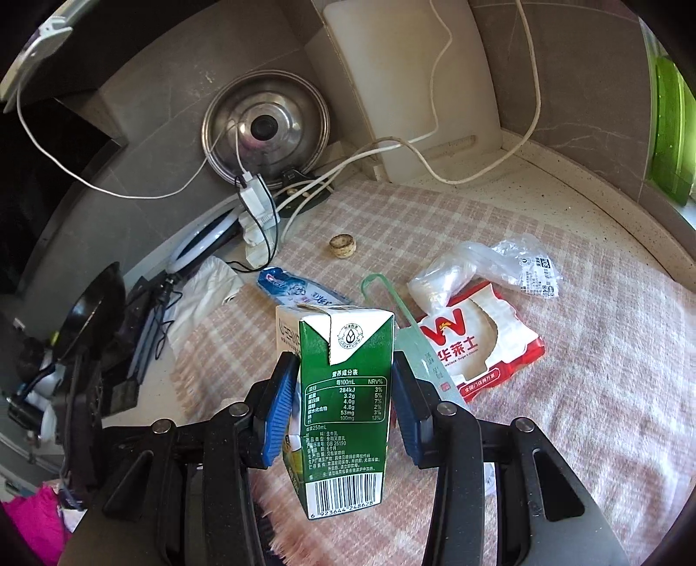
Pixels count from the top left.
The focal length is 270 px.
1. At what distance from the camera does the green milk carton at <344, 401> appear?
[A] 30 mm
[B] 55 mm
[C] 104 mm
C
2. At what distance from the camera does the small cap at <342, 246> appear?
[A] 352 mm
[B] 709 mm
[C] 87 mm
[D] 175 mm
A
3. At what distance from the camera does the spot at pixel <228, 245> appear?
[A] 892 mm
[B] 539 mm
B
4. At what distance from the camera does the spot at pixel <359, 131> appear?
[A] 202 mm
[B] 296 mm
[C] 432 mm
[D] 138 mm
C
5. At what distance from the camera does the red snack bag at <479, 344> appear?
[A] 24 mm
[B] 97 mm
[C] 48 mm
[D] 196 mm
D
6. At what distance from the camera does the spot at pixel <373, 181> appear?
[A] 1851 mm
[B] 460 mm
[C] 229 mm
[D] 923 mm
B
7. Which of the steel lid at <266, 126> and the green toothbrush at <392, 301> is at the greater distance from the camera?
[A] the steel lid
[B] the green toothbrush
A
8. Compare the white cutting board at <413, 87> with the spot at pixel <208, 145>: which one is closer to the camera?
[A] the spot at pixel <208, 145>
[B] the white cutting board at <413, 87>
B
